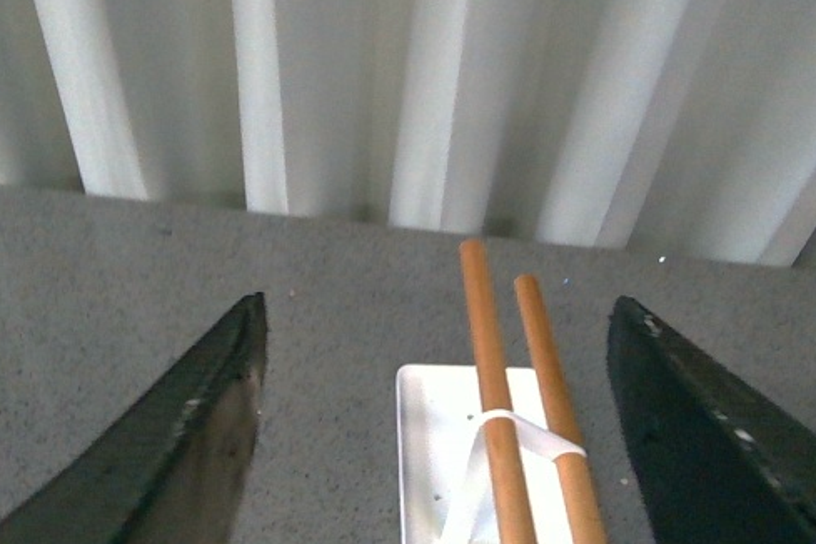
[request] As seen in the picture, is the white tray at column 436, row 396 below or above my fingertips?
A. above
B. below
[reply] B. below
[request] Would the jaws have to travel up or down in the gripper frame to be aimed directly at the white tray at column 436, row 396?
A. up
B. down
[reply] B. down
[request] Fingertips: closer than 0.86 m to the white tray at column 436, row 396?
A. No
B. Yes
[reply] B. Yes
